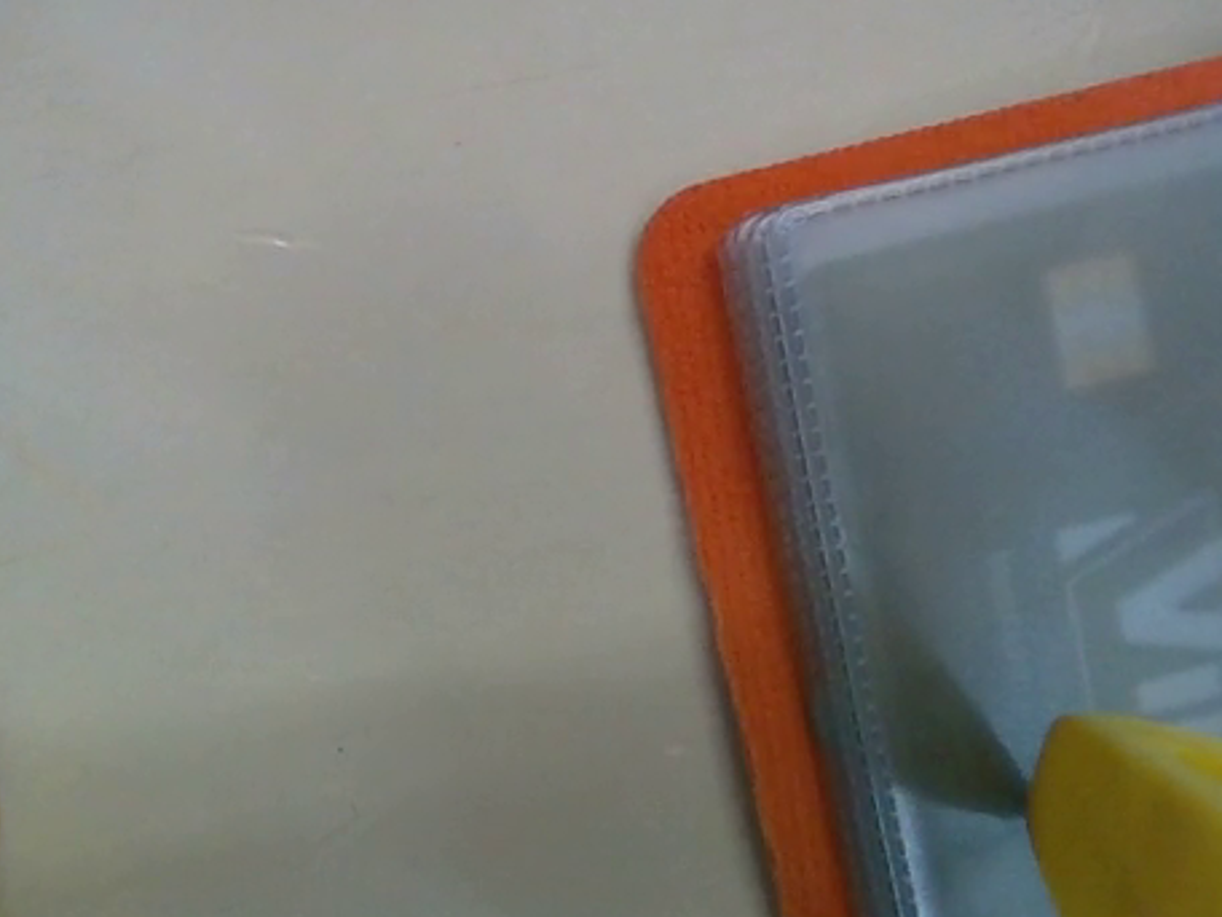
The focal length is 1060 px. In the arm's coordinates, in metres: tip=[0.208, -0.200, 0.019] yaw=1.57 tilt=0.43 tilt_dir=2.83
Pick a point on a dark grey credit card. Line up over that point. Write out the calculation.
Dark grey credit card: at (1046, 371)
Spot straight below the gripper: (493, 751)
Error right in the image ≈ 0.052 m
Error up in the image ≈ 0.035 m
Image right, in the arm's axes = (cos(yaw), sin(yaw)) = (cos(1.57), sin(1.57)) = (0.001, 1.000)
Image up, in the arm's axes = (-sin(yaw), cos(yaw)) = (-1.000, 0.001)
Move = error right × image right + error up × image up = 0.052 × (0.001, 1.000) + 0.035 × (-1.000, 0.001) = (-0.035, 0.052) m
New position = tip + move = (0.208, -0.200) + (-0.035, 0.052) = (0.173, -0.148) m
Distance to move = √((-0.035)² + 0.052²) = 0.063 m
Lined up to begin with (within 0.02 m)? 0.063 ≥ 0.02, so no
